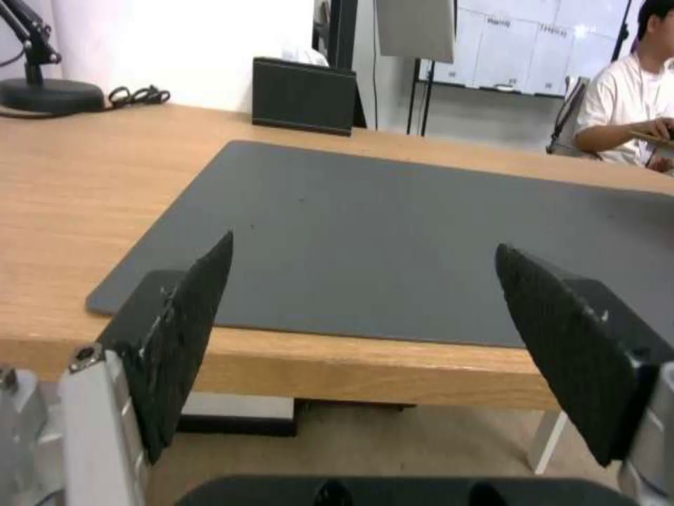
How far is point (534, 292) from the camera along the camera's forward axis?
106 millimetres

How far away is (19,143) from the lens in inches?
16.98

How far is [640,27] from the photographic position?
6.003 ft

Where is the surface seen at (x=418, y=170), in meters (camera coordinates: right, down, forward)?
(0.135, -0.104, 0.556)

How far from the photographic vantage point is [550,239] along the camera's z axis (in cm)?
38.7

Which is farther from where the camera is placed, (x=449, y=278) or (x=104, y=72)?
(x=104, y=72)

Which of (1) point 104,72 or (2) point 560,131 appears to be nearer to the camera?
(1) point 104,72

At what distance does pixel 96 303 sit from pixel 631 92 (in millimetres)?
2448

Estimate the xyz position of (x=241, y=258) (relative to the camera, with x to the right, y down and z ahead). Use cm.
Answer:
(-7.6, 0.2, 27.5)

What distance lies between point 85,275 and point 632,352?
29.5cm

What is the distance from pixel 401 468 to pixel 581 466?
0.632 metres

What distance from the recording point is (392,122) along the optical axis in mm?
3070

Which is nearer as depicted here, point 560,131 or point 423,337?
point 423,337

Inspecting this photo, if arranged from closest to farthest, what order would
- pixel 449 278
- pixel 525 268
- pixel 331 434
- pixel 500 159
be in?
pixel 525 268, pixel 449 278, pixel 500 159, pixel 331 434

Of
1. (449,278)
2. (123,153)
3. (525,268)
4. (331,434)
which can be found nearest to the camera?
(525,268)

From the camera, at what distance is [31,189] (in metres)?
0.333

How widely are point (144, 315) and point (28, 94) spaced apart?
68.5 cm

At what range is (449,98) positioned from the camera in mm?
2996

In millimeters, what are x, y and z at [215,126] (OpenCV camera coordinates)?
(-228, -182, 642)

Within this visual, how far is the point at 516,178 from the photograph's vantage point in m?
0.594

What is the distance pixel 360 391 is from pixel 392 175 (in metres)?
0.334

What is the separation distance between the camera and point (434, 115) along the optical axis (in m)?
3.030

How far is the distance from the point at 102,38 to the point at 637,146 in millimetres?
2085
